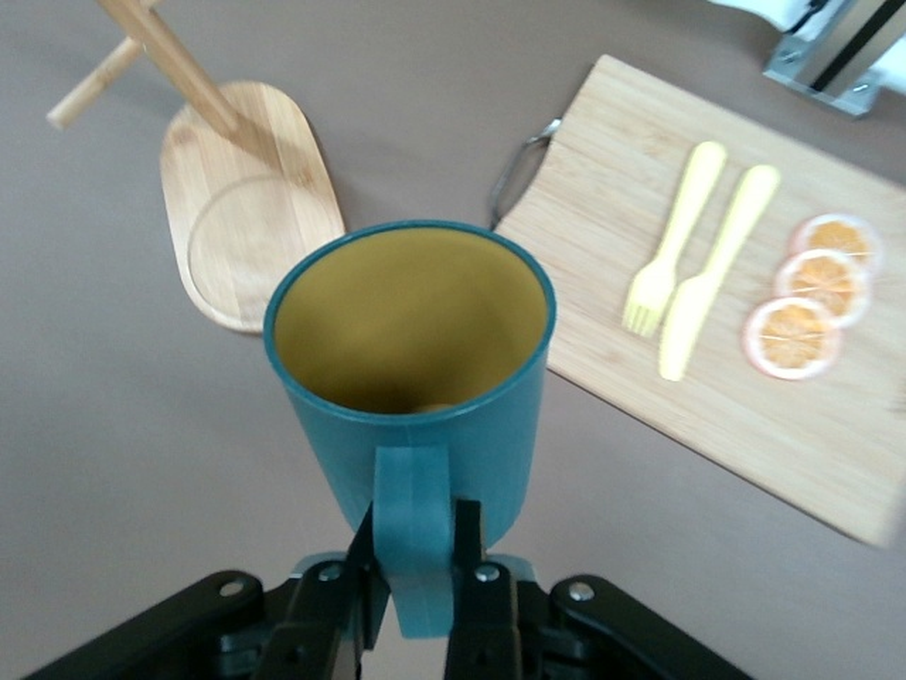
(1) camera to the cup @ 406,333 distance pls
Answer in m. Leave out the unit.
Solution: 0.210
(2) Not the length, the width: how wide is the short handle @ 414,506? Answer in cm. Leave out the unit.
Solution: 1.8
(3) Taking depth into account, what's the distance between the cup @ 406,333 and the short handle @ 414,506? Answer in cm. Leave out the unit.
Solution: 9.3
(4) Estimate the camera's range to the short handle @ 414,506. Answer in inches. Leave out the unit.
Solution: 5.1
